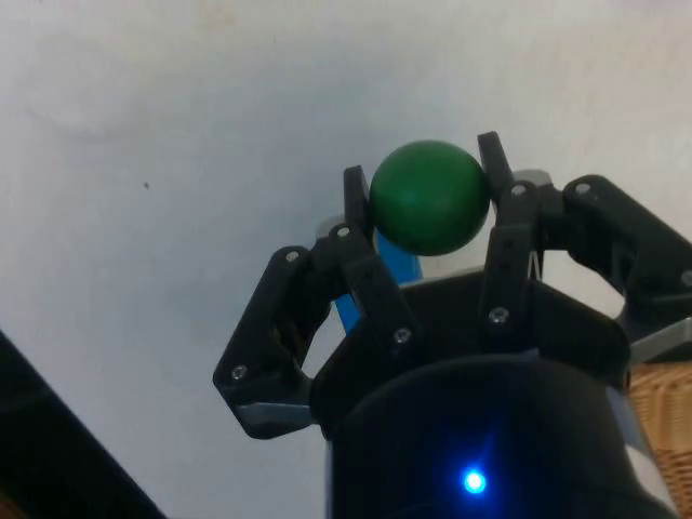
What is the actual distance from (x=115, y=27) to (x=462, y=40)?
176mm

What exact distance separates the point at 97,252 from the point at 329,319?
161 mm

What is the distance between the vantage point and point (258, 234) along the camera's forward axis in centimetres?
41.8

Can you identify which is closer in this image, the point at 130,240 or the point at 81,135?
the point at 81,135

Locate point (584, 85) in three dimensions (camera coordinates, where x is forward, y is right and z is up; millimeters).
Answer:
(343, 122, 96)

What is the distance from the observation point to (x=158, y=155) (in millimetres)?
384

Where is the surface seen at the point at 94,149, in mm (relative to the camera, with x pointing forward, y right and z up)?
(384, -147, 71)

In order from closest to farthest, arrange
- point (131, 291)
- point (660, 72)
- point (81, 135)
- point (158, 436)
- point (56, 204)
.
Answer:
point (660, 72) < point (81, 135) < point (56, 204) < point (131, 291) < point (158, 436)

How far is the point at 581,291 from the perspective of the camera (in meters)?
0.43

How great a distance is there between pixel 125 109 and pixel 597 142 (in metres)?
0.26

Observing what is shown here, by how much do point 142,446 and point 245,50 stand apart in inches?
14.75

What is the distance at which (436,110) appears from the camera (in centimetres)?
35.7

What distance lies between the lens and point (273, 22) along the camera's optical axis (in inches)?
13.02

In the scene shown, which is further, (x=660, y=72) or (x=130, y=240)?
(x=130, y=240)

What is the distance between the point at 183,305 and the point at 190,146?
129mm

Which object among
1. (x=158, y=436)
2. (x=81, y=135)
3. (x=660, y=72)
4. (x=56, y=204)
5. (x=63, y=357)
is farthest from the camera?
(x=158, y=436)

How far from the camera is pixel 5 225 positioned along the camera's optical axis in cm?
42.4

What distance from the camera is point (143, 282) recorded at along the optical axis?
1.478ft

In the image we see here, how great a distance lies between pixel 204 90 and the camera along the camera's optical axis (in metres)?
0.36

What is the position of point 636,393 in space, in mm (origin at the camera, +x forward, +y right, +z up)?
(480, 208, -88)

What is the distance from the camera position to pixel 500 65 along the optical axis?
1.111ft

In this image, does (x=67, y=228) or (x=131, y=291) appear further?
(x=131, y=291)

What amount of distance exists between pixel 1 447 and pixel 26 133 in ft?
2.17
